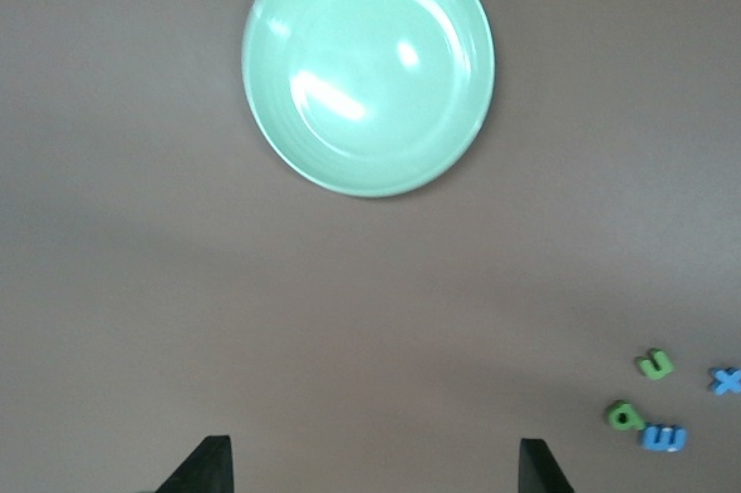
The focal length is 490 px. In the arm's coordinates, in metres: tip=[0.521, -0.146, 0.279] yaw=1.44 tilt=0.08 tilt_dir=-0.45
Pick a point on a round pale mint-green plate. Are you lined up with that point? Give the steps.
Round pale mint-green plate: at (369, 68)
Where the gripper would land: (402, 299)
Error right in the image ≈ -0.022 m
Error up in the image ≈ 0.200 m
Image right, in the arm's axes = (cos(yaw), sin(yaw)) = (cos(1.44), sin(1.44)) = (0.130, 0.991)
Image up, in the arm's axes = (-sin(yaw), cos(yaw)) = (-0.991, 0.130)
Move = error right · image right + error up · image up = -0.022 · (0.130, 0.991) + 0.200 · (-0.991, 0.130) = (-0.201, 0.004) m
New position = tip + move = (0.521, -0.146) + (-0.201, 0.004) = (0.320, -0.142) m
Distance to move = √((-0.201)² + 0.004²) = 0.201 m
Lined up (within 0.02 m)? 0.201 ≥ 0.02, so no
